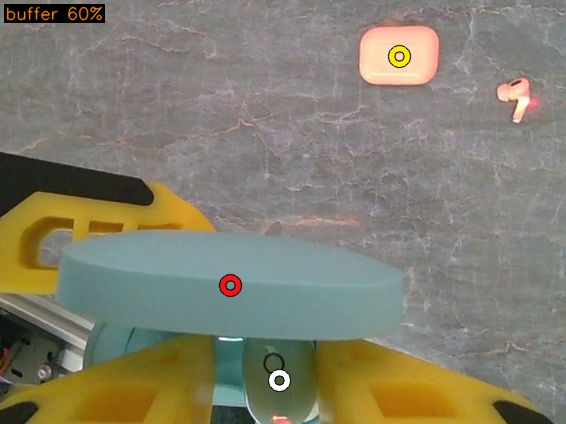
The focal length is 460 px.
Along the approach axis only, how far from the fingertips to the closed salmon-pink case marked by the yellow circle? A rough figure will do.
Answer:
approximately 29 centimetres
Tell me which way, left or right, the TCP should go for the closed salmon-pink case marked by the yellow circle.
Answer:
right
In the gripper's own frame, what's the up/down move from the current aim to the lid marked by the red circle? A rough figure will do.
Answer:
up by 3 centimetres
